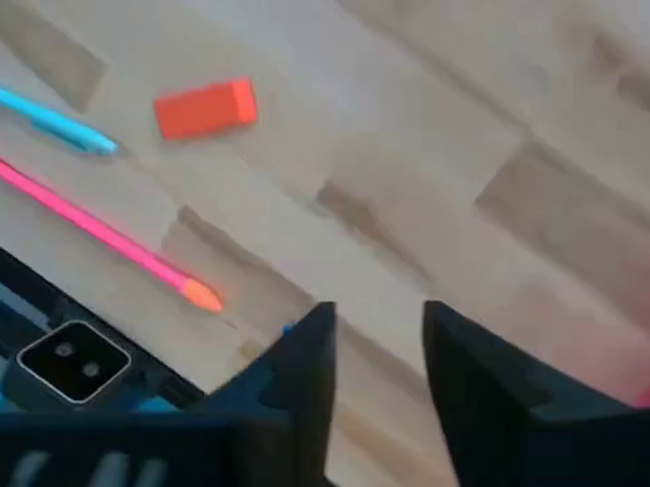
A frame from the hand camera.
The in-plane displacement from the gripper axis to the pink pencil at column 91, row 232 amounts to 15.2 cm to the left and 2.3 cm down.
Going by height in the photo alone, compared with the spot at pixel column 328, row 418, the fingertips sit higher.
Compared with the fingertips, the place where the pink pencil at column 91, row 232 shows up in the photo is higher.
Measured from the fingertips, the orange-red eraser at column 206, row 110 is 15.8 cm away.
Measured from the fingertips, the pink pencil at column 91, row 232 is 20.5 cm away.
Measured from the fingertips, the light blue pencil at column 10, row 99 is 24.6 cm away.
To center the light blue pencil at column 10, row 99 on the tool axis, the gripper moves 18.9 cm to the left and 4.7 cm up.
